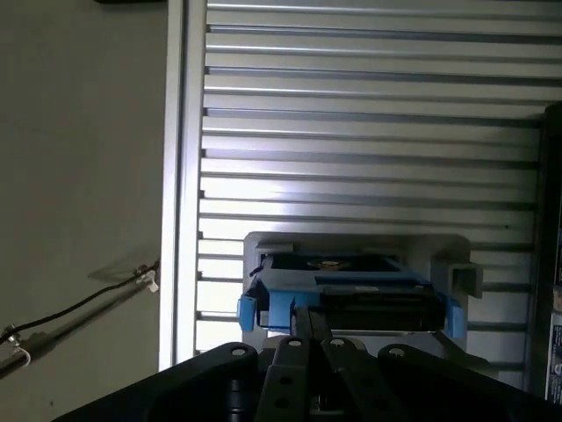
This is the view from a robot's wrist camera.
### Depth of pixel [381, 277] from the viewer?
21.7 centimetres.

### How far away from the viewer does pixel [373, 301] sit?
18.5 centimetres.

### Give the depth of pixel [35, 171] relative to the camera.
115.9 centimetres.

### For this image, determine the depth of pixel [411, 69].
32.8 centimetres.

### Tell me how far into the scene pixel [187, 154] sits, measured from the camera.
33.7 centimetres.

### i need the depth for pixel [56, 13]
115.7 centimetres.

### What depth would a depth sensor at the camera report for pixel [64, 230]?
116.6 centimetres.

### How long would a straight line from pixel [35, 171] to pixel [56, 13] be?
53.6 centimetres.

